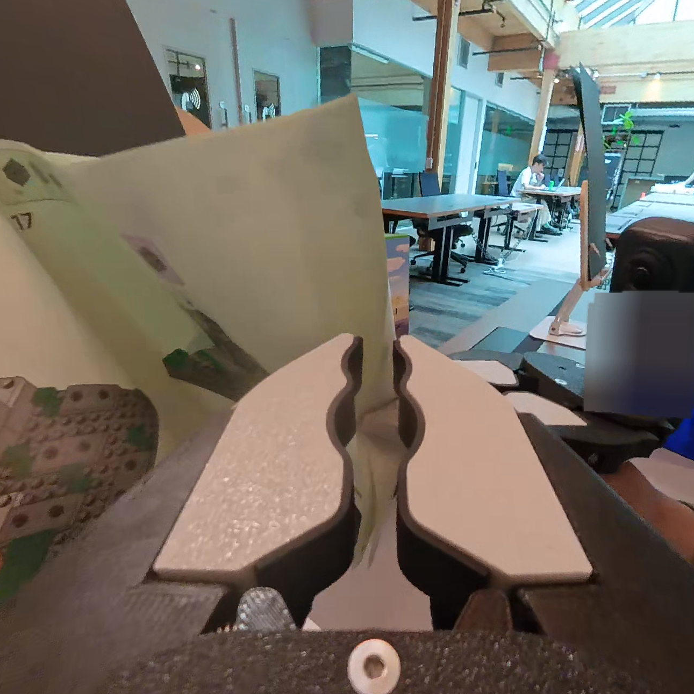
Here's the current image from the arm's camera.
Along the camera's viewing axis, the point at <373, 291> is 138 millimetres out.
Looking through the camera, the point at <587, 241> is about 916 millimetres away.
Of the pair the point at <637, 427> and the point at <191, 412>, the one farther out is the point at <191, 412>.
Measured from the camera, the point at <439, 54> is 5027 millimetres away.
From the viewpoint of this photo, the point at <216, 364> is 259 millimetres away.
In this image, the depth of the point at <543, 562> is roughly 61 millimetres.
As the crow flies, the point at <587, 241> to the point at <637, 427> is 877 millimetres.
